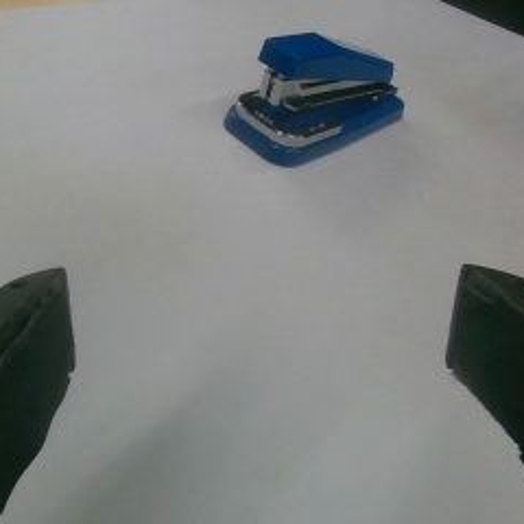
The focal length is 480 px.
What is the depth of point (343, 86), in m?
0.292
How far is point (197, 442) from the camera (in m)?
0.153
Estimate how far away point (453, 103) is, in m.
0.371
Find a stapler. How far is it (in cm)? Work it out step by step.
Location: (324, 101)
Edge pixels: (287, 165), (350, 47)
Size in the image = √((350 − 287)² + (165 − 47)²) = 134 px
True size ≈ 7.6 cm
Distance = focal length × true size / size in the image = 480 × 7.6 / 134 = 27.2 cm
